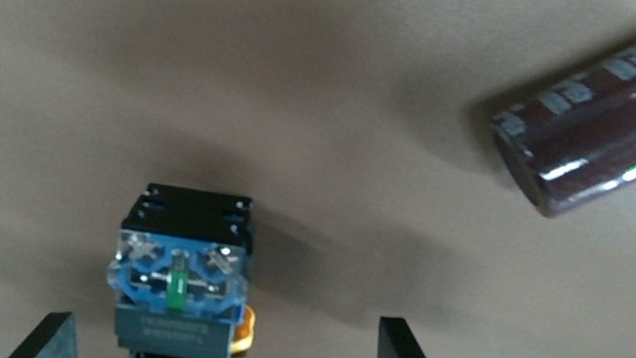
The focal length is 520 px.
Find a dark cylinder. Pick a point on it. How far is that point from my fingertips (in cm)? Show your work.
Where the fingertips would meet: at (231, 327), depth ~ 16.4 cm
Dark cylinder: at (610, 125), depth ~ 11.8 cm
Ahead = object depth - fingertip depth = 11.8 - 16.4 = -4.6 cm
Right of the fingertips ~ 9.1 cm
Down from the fingertips ~ -6.3 cm
Straight-line distance = sqrt(ahead**2 + right**2 + down**2) = sqrt((-4.6)**2 + 9.1**2 + (-6.3)**2) = 12.0 cm
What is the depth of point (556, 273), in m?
0.158
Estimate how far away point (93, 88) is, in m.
0.146
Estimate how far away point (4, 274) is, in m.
0.170
